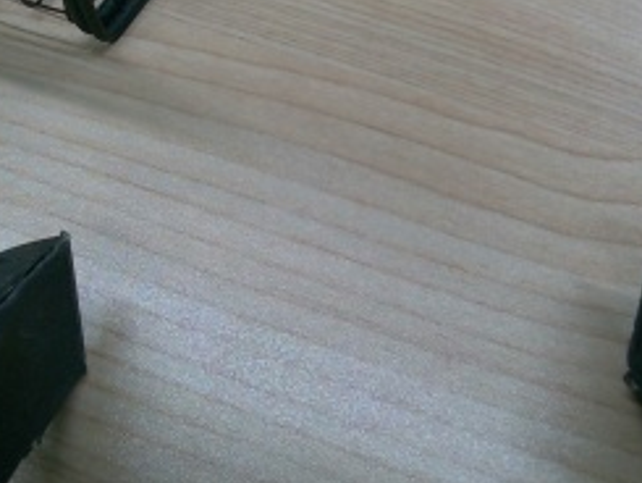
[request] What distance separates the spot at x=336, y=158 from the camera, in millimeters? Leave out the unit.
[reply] 114
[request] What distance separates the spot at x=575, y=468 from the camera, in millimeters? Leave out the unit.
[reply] 91
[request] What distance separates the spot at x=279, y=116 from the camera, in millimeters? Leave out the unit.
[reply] 118
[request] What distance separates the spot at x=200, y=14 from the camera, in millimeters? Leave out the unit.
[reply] 130
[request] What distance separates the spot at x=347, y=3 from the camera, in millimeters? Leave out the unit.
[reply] 132
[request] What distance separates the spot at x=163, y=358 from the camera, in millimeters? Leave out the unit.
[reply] 96
